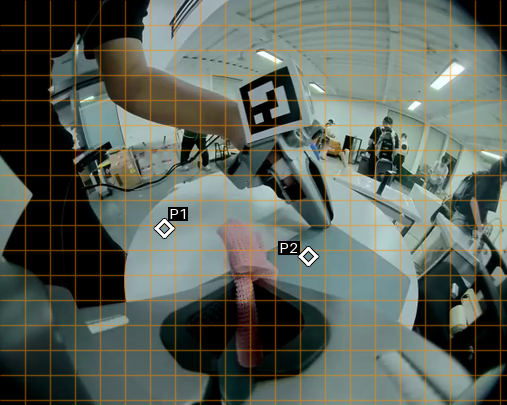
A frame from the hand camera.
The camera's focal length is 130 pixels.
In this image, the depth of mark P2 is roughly 5 inches.
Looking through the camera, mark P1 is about 7 inches away.
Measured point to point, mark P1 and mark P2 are 8 inches apart.
